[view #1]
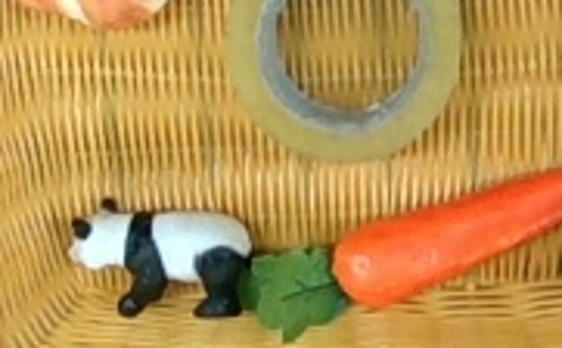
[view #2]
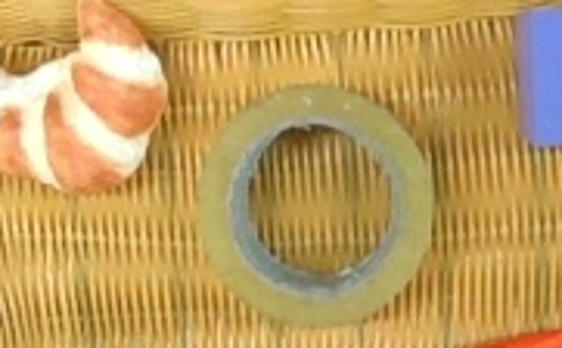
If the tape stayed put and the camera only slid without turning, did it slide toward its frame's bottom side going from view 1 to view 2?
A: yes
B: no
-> B
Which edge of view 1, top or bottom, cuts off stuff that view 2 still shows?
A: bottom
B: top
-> B
